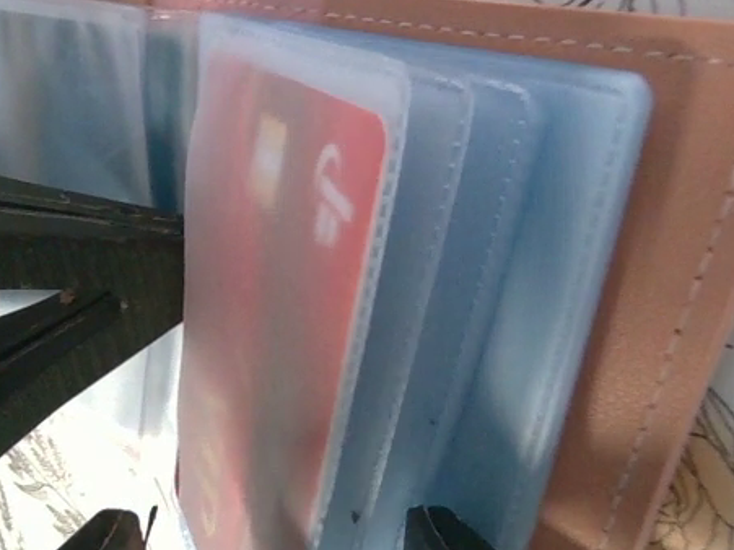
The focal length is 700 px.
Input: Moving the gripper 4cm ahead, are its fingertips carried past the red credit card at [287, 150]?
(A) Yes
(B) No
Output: (A) Yes
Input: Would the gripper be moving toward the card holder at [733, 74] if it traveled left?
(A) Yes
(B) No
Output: (B) No
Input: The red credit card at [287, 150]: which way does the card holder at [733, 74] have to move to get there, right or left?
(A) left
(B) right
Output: (A) left
